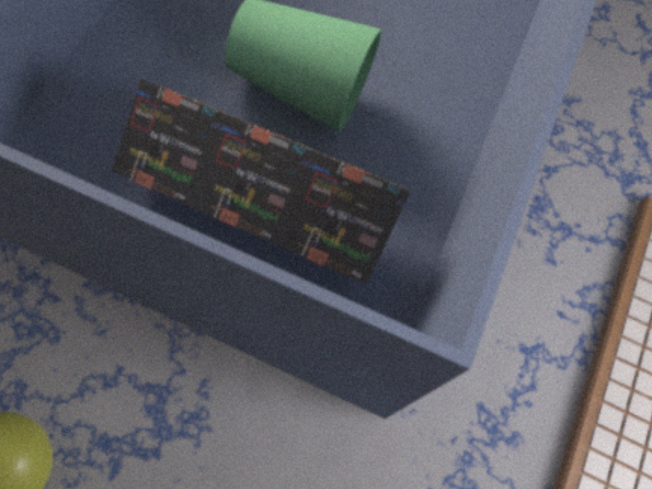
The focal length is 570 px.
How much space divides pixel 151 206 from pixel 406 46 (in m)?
0.300

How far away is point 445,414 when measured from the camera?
0.436 m

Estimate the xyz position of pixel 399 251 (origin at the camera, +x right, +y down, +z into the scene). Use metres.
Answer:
(0.061, 0.006, 0.488)

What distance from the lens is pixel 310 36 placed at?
467 millimetres

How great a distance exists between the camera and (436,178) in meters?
0.524

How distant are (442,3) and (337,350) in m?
0.432

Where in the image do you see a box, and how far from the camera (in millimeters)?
(258, 181), 403 millimeters

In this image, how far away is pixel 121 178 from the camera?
480 mm

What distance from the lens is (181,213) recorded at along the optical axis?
474 mm

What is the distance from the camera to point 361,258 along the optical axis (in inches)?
15.83

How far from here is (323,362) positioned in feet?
1.206

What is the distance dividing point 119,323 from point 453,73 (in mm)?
392

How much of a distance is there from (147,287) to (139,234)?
95 millimetres

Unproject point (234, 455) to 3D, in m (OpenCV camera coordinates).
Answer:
(-0.066, 0.154, 0.400)

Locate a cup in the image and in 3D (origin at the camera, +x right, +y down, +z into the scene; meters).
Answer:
[302, 58], at (-0.020, -0.149, 0.468)

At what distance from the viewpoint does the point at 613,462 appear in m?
0.425
